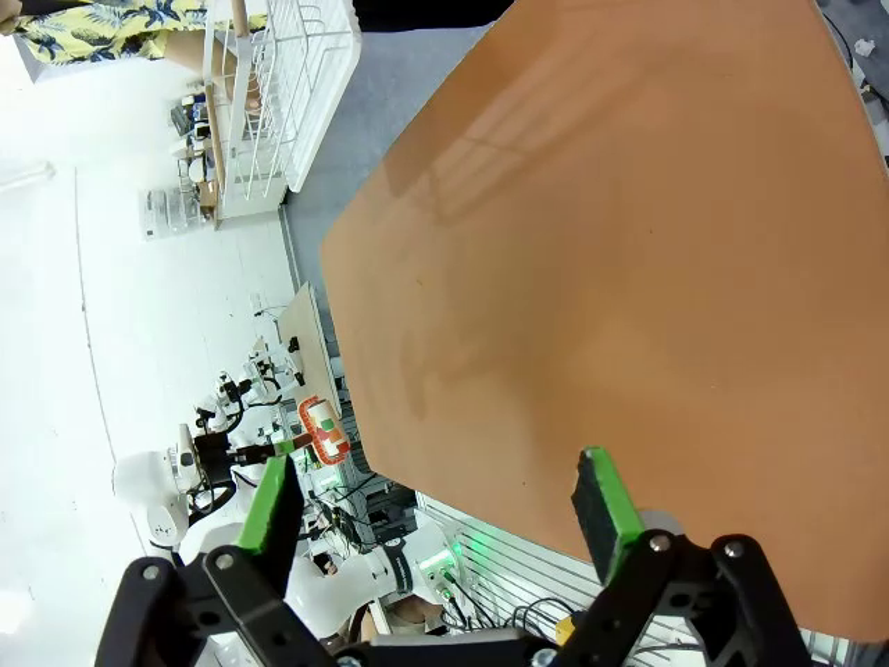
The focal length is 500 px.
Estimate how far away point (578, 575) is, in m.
0.691
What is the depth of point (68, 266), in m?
4.081
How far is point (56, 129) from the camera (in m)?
3.884
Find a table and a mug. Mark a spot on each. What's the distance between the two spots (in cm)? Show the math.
Table: pixel (625, 250), depth ≈ 39.6 cm
Mug: pixel (321, 428), depth ≈ 91.5 cm
Offset in the image plane ≈ 45.0 cm
Depth offset = 91.5 - 39.6 = 51.9 cm
Distance = sqrt(offset in the image plane^2 + depth offset^2) = sqrt(45.0^2 + 51.9^2) = 68.7 cm
